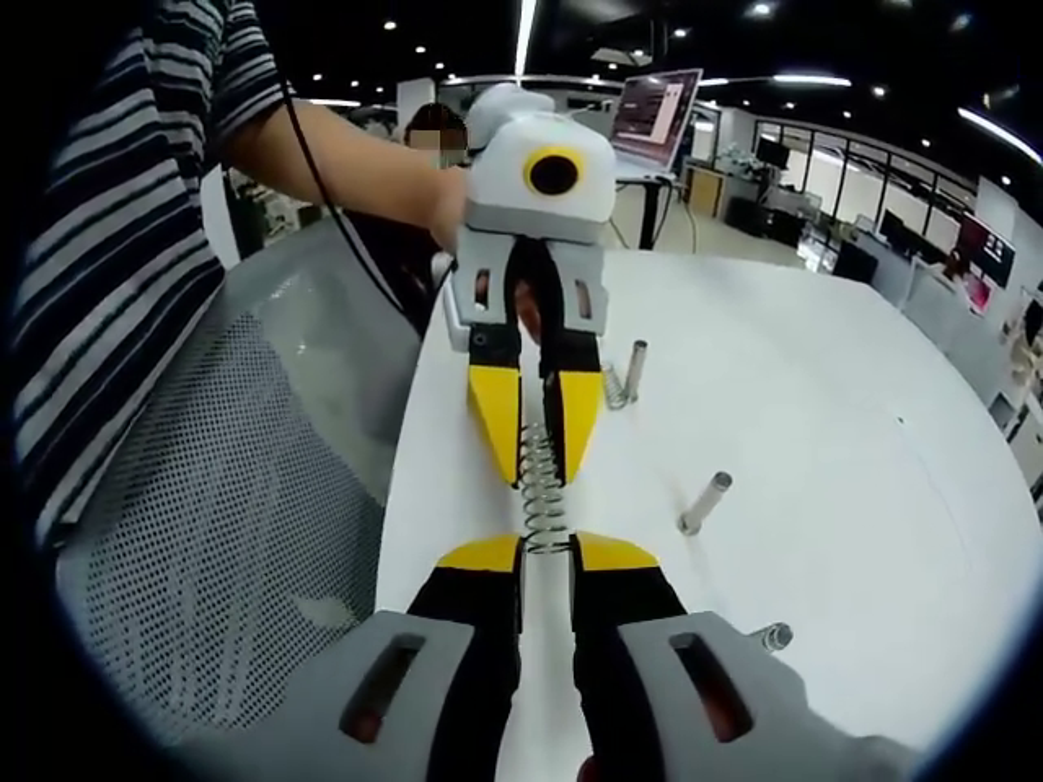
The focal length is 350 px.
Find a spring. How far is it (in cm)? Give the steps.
Position in the image: (541, 487)
Edges: (522, 490), (561, 487)
Size in the image = sqrt((561 - 522)^2 + (490 - 487)^2) = 39 px
Real size: about 1.6 cm
Distance from the camera = focal length * real size / size in the image = 350 * 1.6 / 39 = 14.4 cm
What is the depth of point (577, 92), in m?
4.08
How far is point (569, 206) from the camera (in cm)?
15.2
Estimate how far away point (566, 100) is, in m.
4.14
